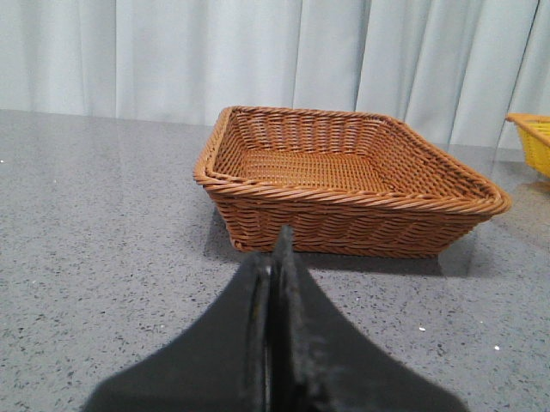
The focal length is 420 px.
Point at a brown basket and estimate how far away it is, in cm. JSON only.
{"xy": [384, 178], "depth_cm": 51.3}
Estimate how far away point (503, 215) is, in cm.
46.6
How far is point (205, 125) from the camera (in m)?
0.771
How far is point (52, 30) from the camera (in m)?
0.704
